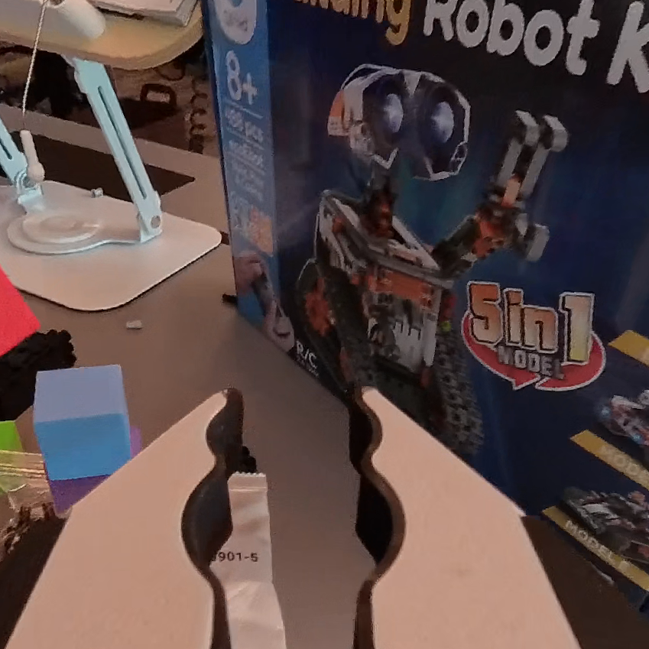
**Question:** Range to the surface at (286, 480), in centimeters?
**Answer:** The distance from the camera to the surface at (286, 480) is 30.8 cm.

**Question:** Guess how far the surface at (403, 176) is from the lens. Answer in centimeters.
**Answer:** The estimated depth of the surface at (403, 176) from the camera is 26.5 cm.

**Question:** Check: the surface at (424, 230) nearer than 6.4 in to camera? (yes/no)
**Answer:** no

